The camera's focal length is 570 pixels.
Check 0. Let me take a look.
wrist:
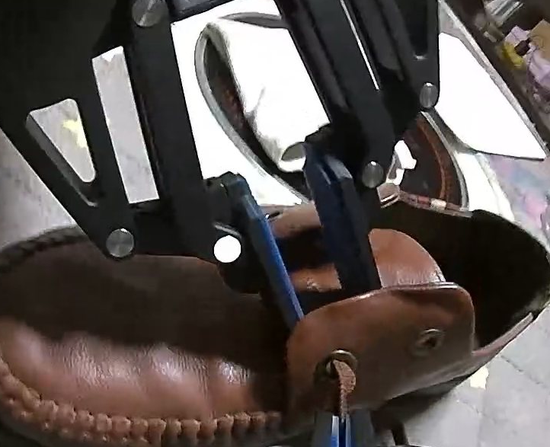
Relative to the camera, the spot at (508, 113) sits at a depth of 25 inches.
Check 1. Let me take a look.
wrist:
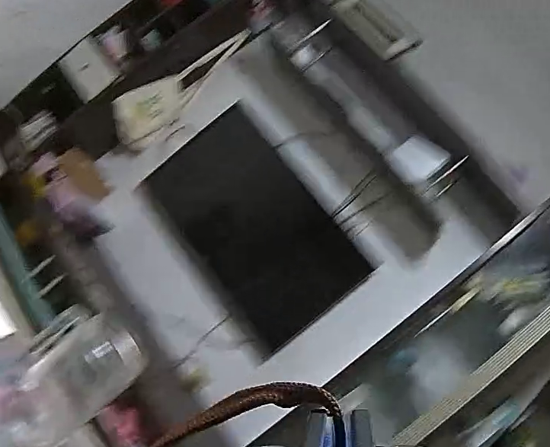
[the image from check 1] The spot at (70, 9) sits 93 inches from the camera.
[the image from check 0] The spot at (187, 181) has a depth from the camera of 6 inches.
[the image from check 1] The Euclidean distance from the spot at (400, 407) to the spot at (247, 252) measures 38 inches.
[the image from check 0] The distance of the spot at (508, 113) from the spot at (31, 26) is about 24 inches.
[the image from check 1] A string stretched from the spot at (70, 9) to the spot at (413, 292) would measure 79 inches.
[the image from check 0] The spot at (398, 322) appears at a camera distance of 8 inches.
